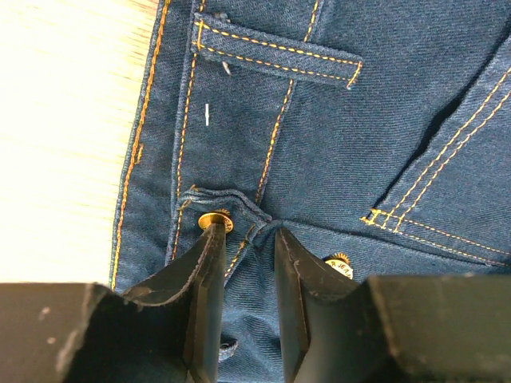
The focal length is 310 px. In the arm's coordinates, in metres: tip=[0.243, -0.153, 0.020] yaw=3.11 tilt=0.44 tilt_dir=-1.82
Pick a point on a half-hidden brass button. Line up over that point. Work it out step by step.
Half-hidden brass button: at (217, 217)
Where the gripper would land: (249, 231)
Offset right in the image: about -0.014 m
Offset up in the image: about 0.012 m
Image right, in the arm's axes = (cos(yaw), sin(yaw)) = (cos(3.11), sin(3.11)) = (-1.000, 0.032)
Image up, in the arm's axes = (-sin(yaw), cos(yaw)) = (-0.032, -1.000)
Move = offset right * image right + offset up * image up = -0.014 * (-1.000, 0.032) + 0.012 * (-0.032, -1.000) = (0.014, -0.012) m
Target = tip + move = (0.243, -0.153) + (0.014, -0.012) = (0.257, -0.165) m
Length of the move = sqrt(0.014^2 + (-0.012)^2) = 0.018 m
Lined up already (within 0.02 m)? 0.018 < 0.02, so yes
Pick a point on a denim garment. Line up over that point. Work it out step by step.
Denim garment: at (355, 133)
Where the gripper would land: (249, 231)
Offset right in the image: about 0.042 m
Offset up in the image: about 0.048 m
Image right, in the arm's axes = (cos(yaw), sin(yaw)) = (cos(3.11), sin(3.11)) = (-1.000, 0.032)
Image up, in the arm's axes = (-sin(yaw), cos(yaw)) = (-0.032, -1.000)
Move = offset right * image right + offset up * image up = 0.042 * (-1.000, 0.032) + 0.048 * (-0.032, -1.000) = (-0.044, -0.047) m
Target = tip + move = (0.243, -0.153) + (-0.044, -0.047) = (0.199, -0.200) m
Length of the move = sqrt((-0.044)^2 + (-0.047)^2) = 0.064 m
Lined up already (within 0.02 m)? 0.064 >= 0.02, so no
